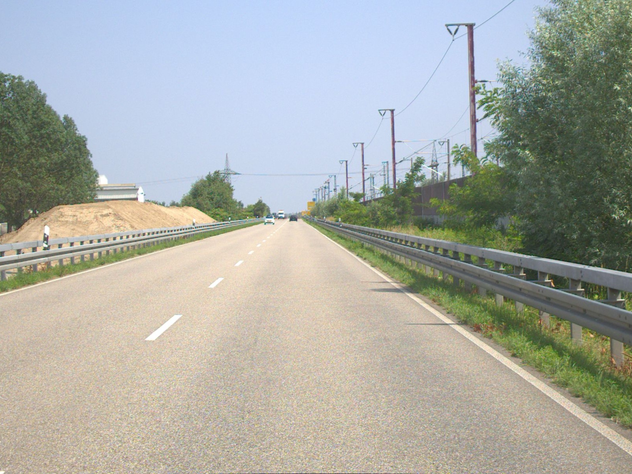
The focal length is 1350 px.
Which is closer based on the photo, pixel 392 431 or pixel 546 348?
pixel 392 431

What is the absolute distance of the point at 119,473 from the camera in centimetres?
789

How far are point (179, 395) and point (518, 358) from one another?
4.37 m

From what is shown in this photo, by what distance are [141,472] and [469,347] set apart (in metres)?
7.85

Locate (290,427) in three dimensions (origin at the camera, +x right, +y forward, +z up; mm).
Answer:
(-183, 9511, -1328)

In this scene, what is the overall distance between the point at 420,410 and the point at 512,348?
15.8ft

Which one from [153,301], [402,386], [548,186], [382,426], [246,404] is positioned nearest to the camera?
[382,426]

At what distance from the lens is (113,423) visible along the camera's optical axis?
31.8 ft

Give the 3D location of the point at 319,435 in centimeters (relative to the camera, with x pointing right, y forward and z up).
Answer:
(2, 925, -135)

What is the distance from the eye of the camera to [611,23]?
23.8 meters

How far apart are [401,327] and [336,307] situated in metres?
3.87

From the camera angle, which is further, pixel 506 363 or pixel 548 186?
pixel 548 186

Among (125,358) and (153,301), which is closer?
(125,358)

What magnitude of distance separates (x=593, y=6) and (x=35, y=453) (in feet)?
62.9

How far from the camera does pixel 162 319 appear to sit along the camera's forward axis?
18.8 m

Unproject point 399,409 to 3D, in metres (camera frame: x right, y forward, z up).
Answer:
(0.65, 10.44, -1.32)

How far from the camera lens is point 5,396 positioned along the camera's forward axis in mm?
11104

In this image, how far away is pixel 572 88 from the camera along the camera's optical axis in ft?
80.3

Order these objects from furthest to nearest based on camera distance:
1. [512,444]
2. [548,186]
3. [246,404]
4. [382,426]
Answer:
1. [548,186]
2. [246,404]
3. [382,426]
4. [512,444]

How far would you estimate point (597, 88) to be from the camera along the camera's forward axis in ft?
78.3

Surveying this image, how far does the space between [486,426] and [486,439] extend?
52 centimetres

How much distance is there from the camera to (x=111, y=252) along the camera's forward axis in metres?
42.0

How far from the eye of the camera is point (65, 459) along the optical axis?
326 inches
